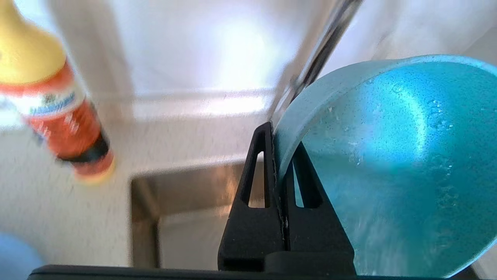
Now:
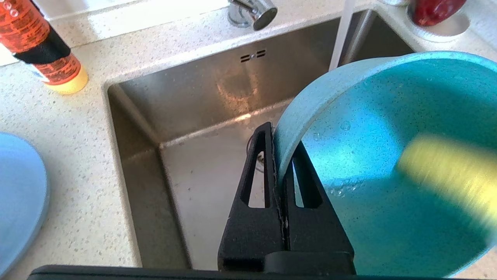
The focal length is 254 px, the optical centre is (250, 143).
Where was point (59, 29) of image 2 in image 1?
[97, 107]
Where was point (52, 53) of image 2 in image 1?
[94, 154]
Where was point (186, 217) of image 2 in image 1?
out of view
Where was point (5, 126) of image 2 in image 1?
[12, 214]
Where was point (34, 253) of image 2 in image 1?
out of view
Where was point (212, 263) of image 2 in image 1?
out of view
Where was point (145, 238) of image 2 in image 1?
out of view
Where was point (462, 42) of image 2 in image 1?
hidden
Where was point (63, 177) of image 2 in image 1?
out of view
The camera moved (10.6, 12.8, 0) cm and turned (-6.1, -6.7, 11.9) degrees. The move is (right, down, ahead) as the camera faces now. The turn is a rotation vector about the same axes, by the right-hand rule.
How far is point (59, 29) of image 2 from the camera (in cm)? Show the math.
In image 1: (97, 107)
Lens distortion: small
With the camera's turn undone = (97, 107) rotated by (6.1, 6.7, -11.9) degrees = (127, 110)
Parallax in y = 110 - 29 = 81 px
Pixels from centre = 110 - 143 = -33 px
Depth = (focal length × move down - pixels from centre × move ahead) / parallax = (254 × 12.8 - (-33) × 0) / 81 = (3251.2 - 0) / 81 = 3251.2 / 81 = 40.1 cm
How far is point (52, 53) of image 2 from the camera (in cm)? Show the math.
In image 1: (94, 154)
Lens distortion: small
With the camera's turn undone = (94, 154) rotated by (6.1, 6.7, -11.9) degrees = (135, 154)
Parallax in y = 154 - 53 = 101 px
Pixels from centre = 154 - 143 = 11 px
Depth = (focal length × move down - pixels from centre × move ahead) / parallax = (254 × 12.8 - 11 × 0) / 101 = (3251.2 - 0) / 101 = 3251.2 / 101 = 32.2 cm
